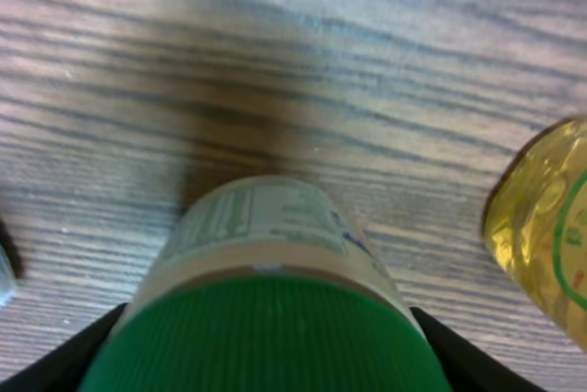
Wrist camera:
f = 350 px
<question>Along the tool's pointing axis, how far past the tip is the yellow bottle at x=577, y=218? Use a full sentence.</question>
<answer>Looking down the gripper's axis, the fingertips are behind the yellow bottle at x=577, y=218 by 7mm.</answer>
<question>to point at the green ribbed lid at x=265, y=284 how must the gripper move in left right and up down
Use a full sentence.</question>
<answer>For the TCP to aim directly at the green ribbed lid at x=265, y=284, the required in-plane correction is 2mm left and 32mm up.</answer>
<question>Should you shift left or right to be lined up with the yellow bottle at x=577, y=218? Use a full sentence.</question>
<answer>With respect to the fingers, the yellow bottle at x=577, y=218 is located on the right.</answer>
